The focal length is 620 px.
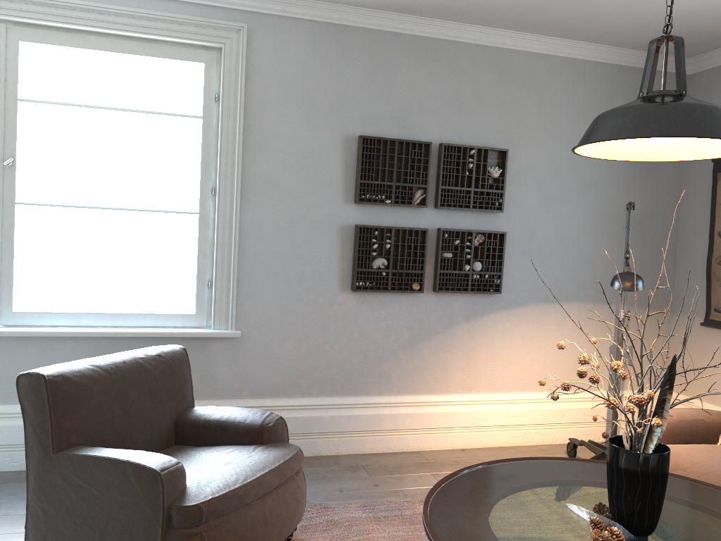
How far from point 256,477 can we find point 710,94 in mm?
3967

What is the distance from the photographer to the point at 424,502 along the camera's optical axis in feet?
6.80

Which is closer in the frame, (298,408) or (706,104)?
(706,104)

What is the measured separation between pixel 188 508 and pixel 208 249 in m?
1.87

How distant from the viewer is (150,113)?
11.7 feet

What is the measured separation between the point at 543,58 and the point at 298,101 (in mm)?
1709

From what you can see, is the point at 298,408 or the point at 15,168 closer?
the point at 15,168

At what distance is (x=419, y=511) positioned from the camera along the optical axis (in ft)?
10.1

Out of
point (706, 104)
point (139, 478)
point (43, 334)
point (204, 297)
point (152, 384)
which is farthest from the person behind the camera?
point (204, 297)

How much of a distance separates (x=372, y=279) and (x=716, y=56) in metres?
2.80

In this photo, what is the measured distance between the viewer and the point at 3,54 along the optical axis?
11.0ft

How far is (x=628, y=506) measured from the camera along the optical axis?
6.22ft

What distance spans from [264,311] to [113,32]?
5.85 feet

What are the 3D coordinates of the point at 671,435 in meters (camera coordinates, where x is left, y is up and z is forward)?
(-1.54, -0.84, 3.09)

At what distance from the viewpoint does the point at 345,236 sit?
388cm

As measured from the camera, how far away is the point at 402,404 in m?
4.02

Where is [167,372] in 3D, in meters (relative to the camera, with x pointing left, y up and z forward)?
(0.88, -0.49, 2.87)

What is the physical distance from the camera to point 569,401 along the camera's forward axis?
4356 millimetres

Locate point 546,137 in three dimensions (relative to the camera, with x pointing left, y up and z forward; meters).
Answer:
(-1.26, 0.87, 4.22)

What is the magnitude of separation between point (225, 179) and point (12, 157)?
114cm

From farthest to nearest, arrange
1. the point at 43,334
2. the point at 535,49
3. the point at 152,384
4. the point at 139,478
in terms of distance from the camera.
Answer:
1. the point at 535,49
2. the point at 43,334
3. the point at 152,384
4. the point at 139,478

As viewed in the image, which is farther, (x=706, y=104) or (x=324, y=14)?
(x=324, y=14)

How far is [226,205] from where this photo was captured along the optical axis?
365 centimetres
